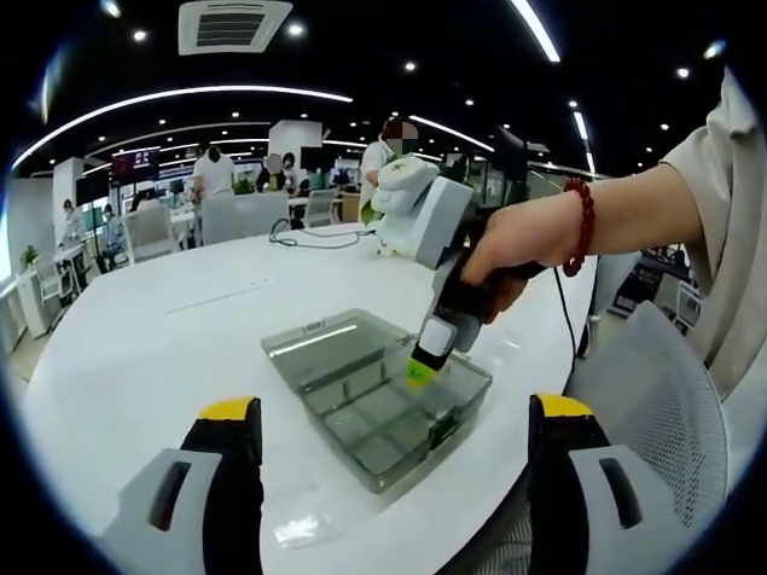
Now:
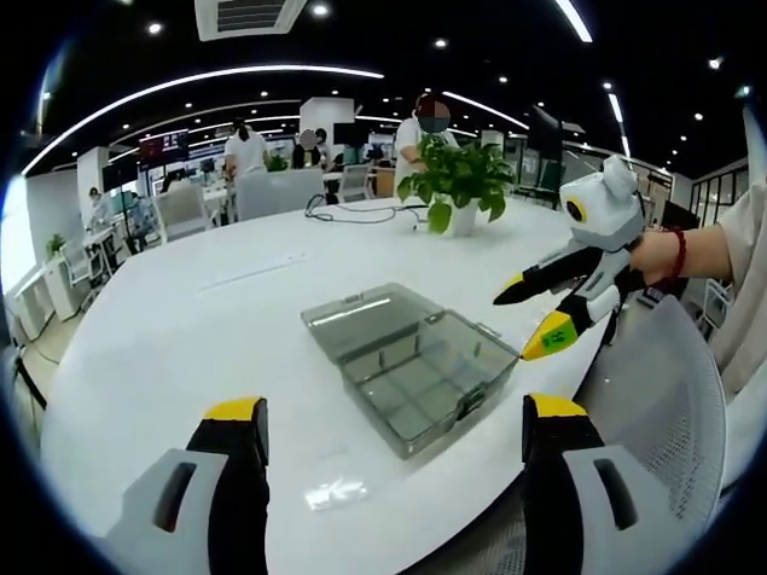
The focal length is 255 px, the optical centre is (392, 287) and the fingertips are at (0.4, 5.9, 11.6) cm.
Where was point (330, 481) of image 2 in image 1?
[299, 518]
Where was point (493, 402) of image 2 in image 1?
[467, 429]
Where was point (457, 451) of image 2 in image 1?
[431, 483]
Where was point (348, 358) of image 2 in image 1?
[311, 388]
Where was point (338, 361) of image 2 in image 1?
[300, 392]
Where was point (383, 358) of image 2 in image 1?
[347, 387]
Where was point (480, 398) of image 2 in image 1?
[453, 424]
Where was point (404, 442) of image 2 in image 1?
[374, 477]
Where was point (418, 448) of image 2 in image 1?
[390, 482]
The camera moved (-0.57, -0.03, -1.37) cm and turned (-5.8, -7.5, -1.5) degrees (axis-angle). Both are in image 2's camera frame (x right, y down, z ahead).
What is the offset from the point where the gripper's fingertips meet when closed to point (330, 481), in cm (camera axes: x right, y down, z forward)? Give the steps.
Match in image 1: (299, 518)
Lens distortion: too large to triangulate
Depth ≈ 16.5 cm
Right of the camera ≈ -5.3 cm
Down from the camera ≈ 16.3 cm
From the fingertips = (right, down, depth) - fingertips = (-5.3, 16.3, 16.5) - (0.4, 5.9, 11.6) = (-5.7, 10.4, 4.9) cm
Is that point where the fingertips would close? no
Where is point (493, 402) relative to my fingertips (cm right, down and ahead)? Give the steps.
Match in image 1: (467, 429)
Lens distortion: too large to triangulate
Depth ≈ 24.2 cm
Right of the camera ≈ 11.0 cm
Down from the camera ≈ 12.5 cm
From the fingertips = (right, down, depth) - fingertips = (11.0, 12.5, 24.2) - (0.4, 5.9, 11.6) = (10.6, 6.6, 12.6) cm
Is that point where the fingertips would close? no
